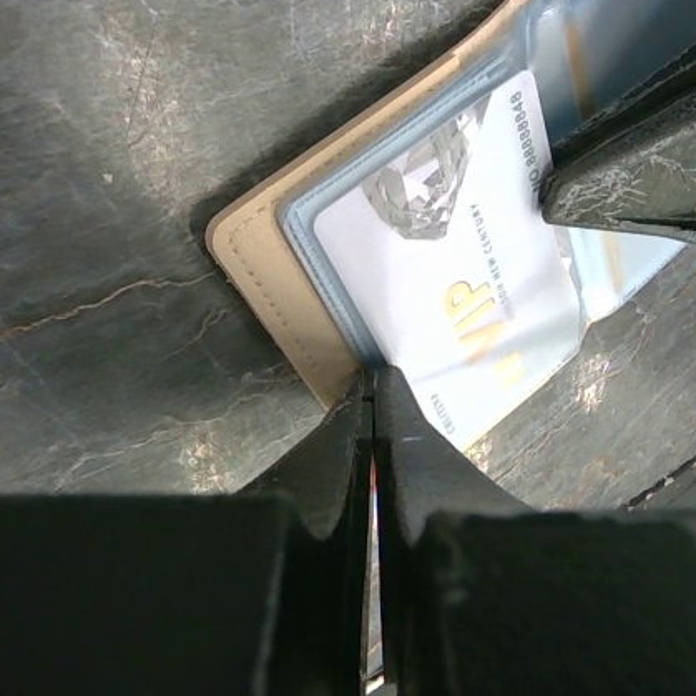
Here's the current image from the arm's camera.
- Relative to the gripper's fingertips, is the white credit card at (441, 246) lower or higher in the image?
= higher
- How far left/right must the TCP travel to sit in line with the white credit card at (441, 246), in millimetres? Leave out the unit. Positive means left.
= -15
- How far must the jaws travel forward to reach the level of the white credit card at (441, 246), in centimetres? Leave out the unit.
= 1.8
